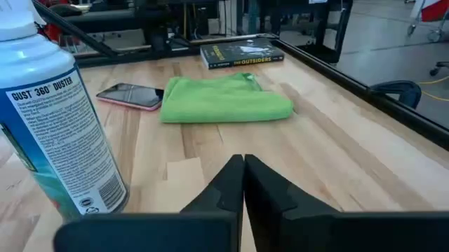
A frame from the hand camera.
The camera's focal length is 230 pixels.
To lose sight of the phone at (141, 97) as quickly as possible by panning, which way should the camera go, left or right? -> right
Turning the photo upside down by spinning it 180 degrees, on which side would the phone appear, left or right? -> right
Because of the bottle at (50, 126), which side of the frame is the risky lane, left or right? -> left
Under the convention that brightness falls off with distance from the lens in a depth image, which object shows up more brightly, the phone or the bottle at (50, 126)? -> the bottle
